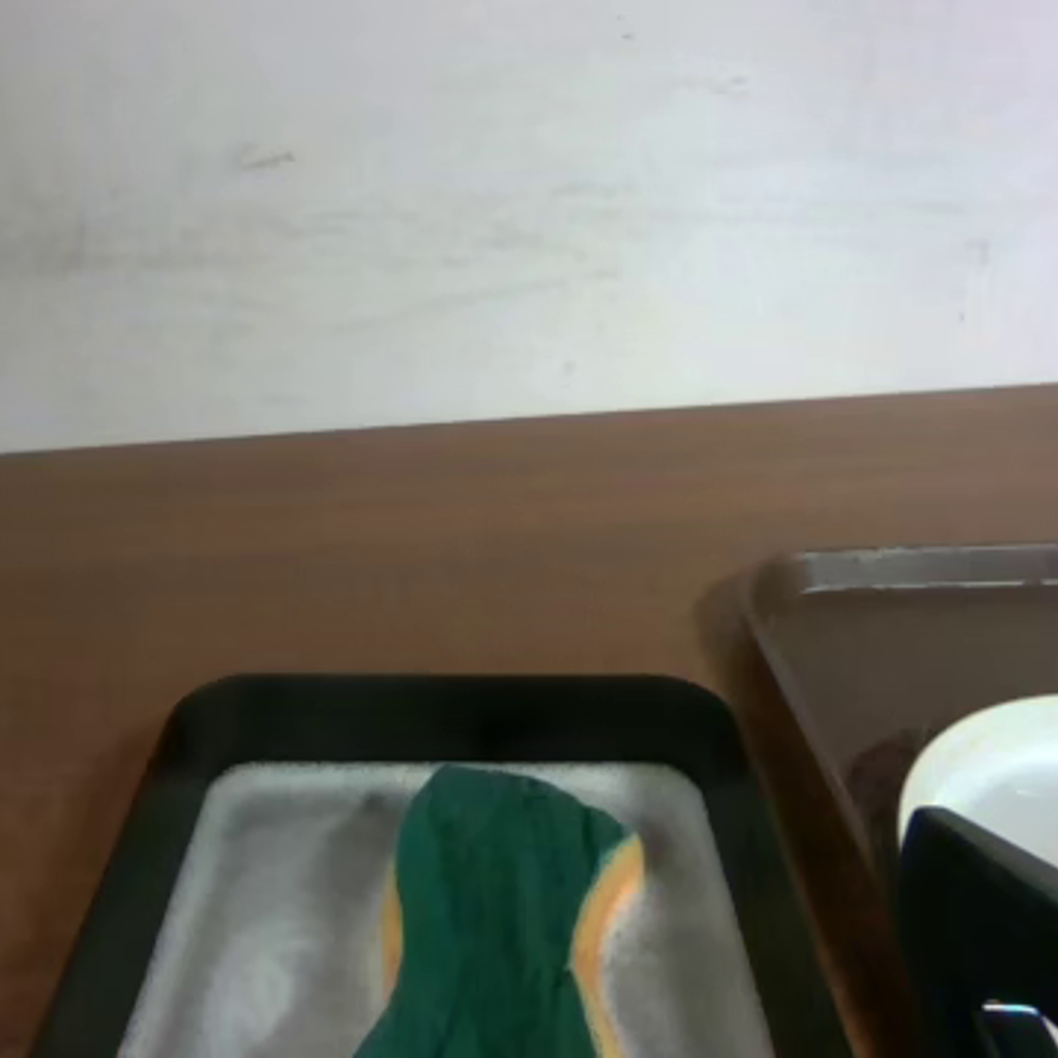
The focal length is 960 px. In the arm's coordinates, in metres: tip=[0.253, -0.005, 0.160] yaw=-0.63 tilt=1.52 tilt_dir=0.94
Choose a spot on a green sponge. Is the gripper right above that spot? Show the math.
Green sponge: at (518, 877)
Spot straight below the gripper: below the image
Gap right in the image ≈ 0.021 m
Gap up in the image ≈ 0.121 m
Image right, in the arm's axes = (cos(yaw), sin(yaw)) = (cos(-0.63), sin(-0.63)) = (0.808, -0.589)
Image up, in the arm's axes = (-sin(yaw), cos(yaw)) = (0.589, 0.808)
Move = gap right × image right + gap up × image up = 0.021 × (0.808, -0.589) + 0.121 × (0.589, 0.808) = (0.088, 0.085) m
Target = tip + move = (0.253, -0.005) + (0.088, 0.085) = (0.341, 0.080) m
Distance to move = √(0.088² + 0.085²) = 0.122 m
Lined up (within 0.02 m)? 0.122 ≥ 0.02, so no
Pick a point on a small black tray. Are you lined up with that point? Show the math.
Small black tray: at (257, 718)
Spot straight below the gripper: below the image
Gap right in the image ≈ -0.067 m
Gap up in the image ≈ 0.200 m
Image right, in the arm's axes = (cos(yaw), sin(yaw)) = (cos(-0.63), sin(-0.63)) = (0.808, -0.589)
Image up, in the arm's axes = (-sin(yaw), cos(yaw)) = (0.589, 0.808)
Move = gap right × image right + gap up × image up = -0.067 × (0.808, -0.589) + 0.200 × (0.589, 0.808) = (0.064, 0.201) m
Target = tip + move = (0.253, -0.005) + (0.064, 0.201) = (0.317, 0.196) m
Distance to move = √(0.064² + 0.201²) = 0.211 m
Lined up (within 0.02 m)? 0.211 ≥ 0.02, so no
